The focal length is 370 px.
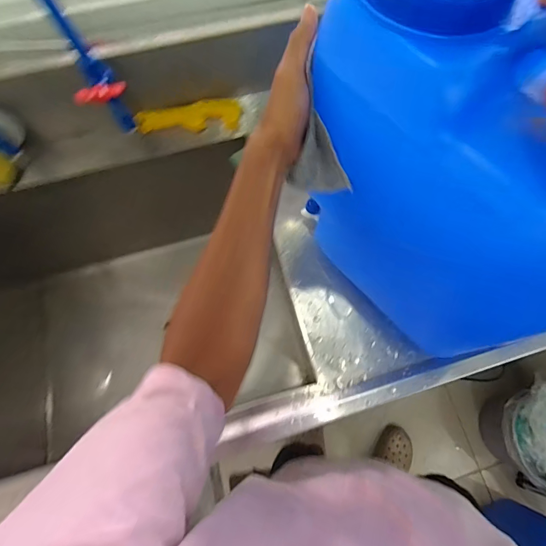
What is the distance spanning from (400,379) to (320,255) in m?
0.215

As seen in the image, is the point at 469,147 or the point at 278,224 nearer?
the point at 469,147

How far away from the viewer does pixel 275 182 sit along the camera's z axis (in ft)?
1.145

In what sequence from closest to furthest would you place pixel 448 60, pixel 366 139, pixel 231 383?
1. pixel 448 60
2. pixel 366 139
3. pixel 231 383

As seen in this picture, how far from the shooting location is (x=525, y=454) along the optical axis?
1.017 metres

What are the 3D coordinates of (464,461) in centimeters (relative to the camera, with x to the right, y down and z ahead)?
(66.1, 63.7, 127.8)

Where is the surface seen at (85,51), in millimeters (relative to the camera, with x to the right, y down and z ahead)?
(-269, -322, 525)

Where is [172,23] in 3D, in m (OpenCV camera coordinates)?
(-0.183, -0.458, 0.645)

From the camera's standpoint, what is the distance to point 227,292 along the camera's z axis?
33.9cm

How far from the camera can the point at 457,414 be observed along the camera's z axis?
129.4cm

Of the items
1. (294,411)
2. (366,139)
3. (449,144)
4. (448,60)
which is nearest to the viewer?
(448,60)

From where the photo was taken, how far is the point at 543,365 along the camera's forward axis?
1.093 meters

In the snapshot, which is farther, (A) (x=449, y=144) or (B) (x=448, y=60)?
(A) (x=449, y=144)

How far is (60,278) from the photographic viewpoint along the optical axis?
3.303 feet

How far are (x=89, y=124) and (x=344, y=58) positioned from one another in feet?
1.922

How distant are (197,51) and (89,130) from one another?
0.269 m

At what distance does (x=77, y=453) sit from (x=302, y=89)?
0.335m

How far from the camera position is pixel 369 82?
268 mm

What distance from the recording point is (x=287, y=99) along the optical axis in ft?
1.013

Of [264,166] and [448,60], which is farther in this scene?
[264,166]

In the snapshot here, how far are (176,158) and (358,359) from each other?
0.725 meters

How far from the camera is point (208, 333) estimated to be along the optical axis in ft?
1.100

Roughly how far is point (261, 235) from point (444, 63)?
20.5cm
